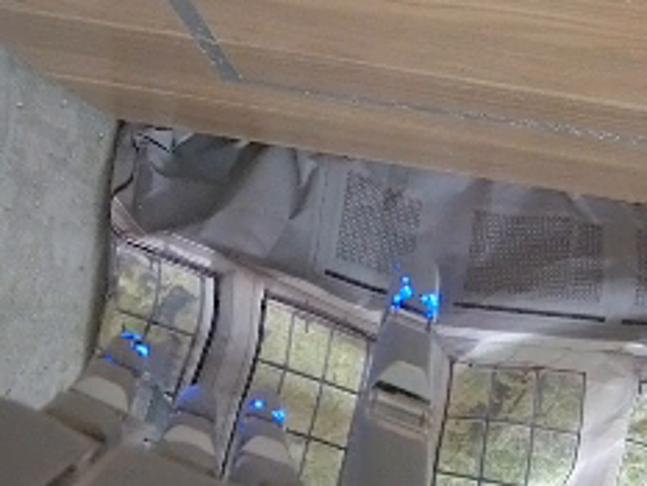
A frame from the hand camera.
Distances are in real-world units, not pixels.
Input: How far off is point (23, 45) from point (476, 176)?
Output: Best guess: 20.7 in.
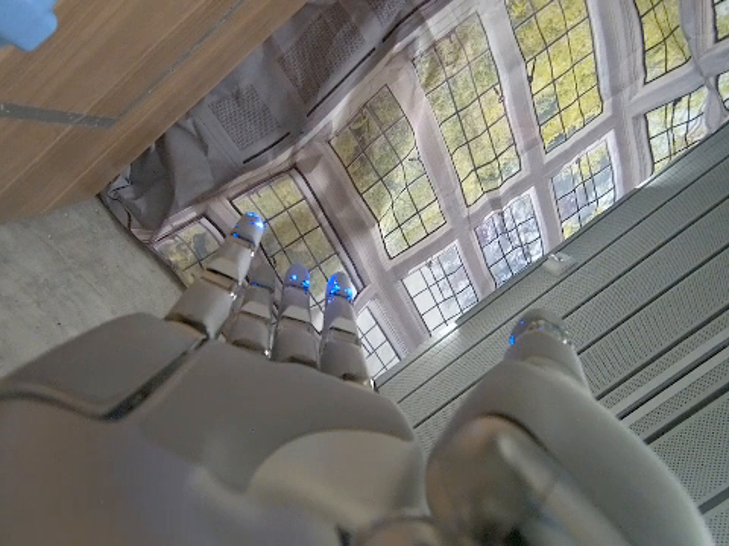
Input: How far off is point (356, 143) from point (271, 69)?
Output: Best guess: 9.2 in.
